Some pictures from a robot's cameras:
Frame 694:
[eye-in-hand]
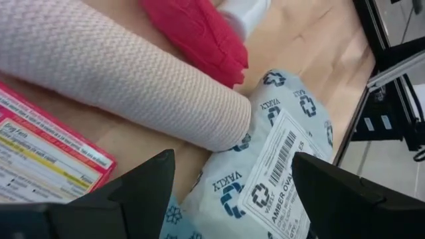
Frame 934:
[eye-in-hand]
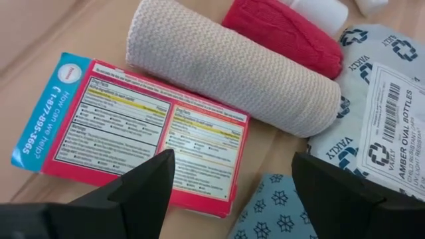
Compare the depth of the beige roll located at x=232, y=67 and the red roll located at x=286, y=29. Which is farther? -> red roll
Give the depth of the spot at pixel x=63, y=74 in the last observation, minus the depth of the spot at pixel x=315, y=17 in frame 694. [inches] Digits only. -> -10.0
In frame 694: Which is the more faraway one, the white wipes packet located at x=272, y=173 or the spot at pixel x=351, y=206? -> white wipes packet located at x=272, y=173
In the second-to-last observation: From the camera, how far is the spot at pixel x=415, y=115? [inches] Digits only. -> 22.8
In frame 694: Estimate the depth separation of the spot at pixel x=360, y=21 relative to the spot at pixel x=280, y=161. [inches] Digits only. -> 13.4
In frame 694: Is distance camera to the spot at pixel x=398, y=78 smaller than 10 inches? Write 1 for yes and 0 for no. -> 0
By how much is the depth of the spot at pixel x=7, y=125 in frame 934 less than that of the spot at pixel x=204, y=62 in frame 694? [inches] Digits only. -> 1.9
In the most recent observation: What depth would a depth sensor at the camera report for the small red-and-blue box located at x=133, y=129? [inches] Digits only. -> 5.5
